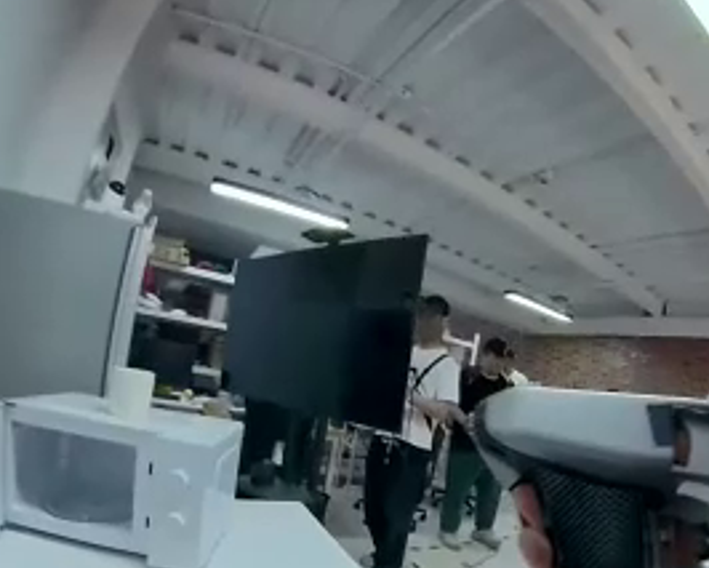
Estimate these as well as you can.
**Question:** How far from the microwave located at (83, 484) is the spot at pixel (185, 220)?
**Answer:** Approximately 12.3 ft.

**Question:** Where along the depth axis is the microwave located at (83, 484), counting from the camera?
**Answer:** Roughly 2.7 ft.

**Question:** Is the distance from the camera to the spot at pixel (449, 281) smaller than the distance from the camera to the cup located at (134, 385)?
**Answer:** No

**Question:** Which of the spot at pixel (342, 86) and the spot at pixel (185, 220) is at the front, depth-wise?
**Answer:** the spot at pixel (342, 86)

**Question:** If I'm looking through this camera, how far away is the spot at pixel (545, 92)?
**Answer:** 7.3 ft from the camera.

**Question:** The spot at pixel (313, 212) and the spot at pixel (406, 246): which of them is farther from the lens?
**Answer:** The spot at pixel (313, 212) is the more distant one.

